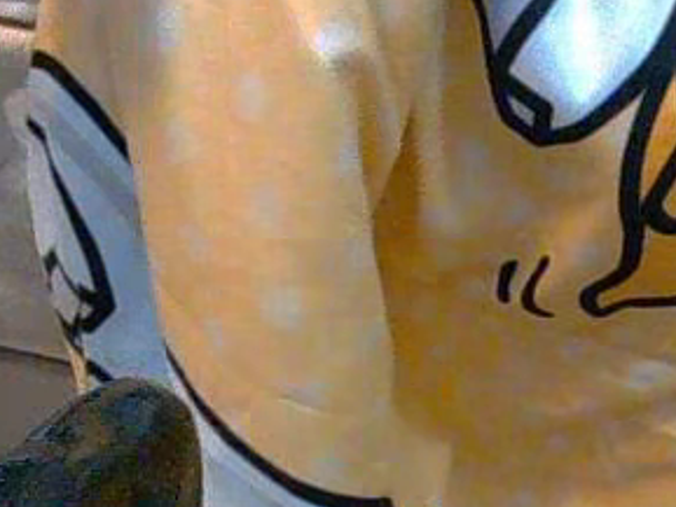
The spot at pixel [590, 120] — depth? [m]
It's 0.250 m away.

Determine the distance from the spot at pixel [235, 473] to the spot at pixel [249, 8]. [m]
Close to 0.136 m.

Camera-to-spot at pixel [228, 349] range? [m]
The spot at pixel [228, 349] sits about 0.269 m away.

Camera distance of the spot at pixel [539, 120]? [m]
About 0.255 m from the camera.

